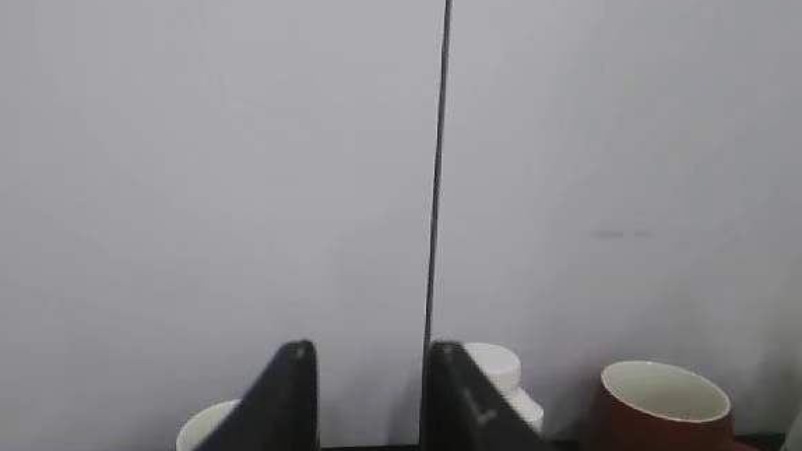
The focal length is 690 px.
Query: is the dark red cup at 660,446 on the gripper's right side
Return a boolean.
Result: true
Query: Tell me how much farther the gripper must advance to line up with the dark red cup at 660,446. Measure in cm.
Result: around 25.1 cm
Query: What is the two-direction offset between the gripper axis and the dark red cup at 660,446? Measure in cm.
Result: 18.5 cm to the right, 21.7 cm down
